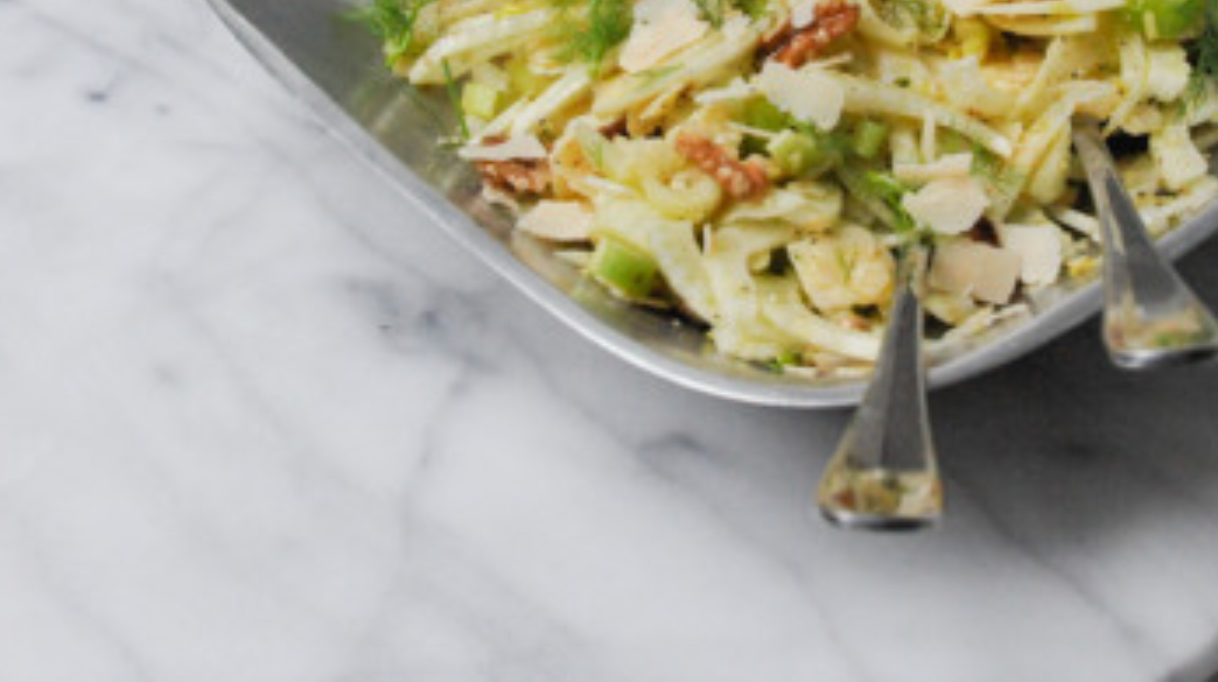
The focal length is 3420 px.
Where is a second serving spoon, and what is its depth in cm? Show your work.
Pixel: (1142, 281)
Edges: (1076, 127), (1181, 361)
Span in pixels = √((1181 − 1076)² + (361 − 127)²) = 256 px
Real span ≈ 5.5 cm
Depth = focal length × real span / span in pixels = 3420 × 5.5 / 256 = 73.5 cm
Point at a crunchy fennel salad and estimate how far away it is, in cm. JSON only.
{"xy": [852, 8], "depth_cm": 83.4}
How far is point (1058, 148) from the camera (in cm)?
81.8
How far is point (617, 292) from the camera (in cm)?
79.5
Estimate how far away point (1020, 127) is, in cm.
82.7
